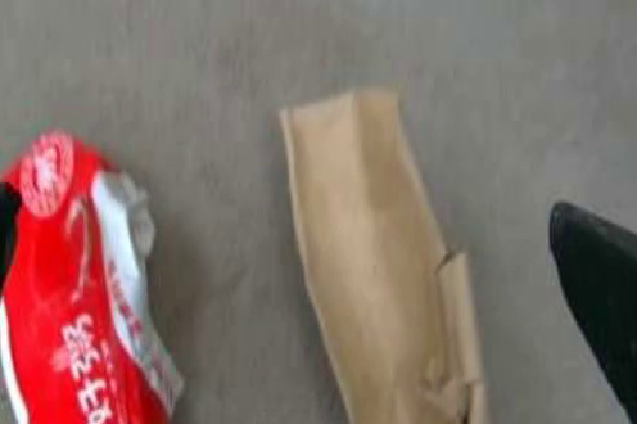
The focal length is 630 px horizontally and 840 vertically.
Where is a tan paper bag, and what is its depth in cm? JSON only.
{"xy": [393, 335], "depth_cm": 30.8}
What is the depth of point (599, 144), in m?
0.383
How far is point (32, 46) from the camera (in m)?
0.410
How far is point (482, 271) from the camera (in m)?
0.360
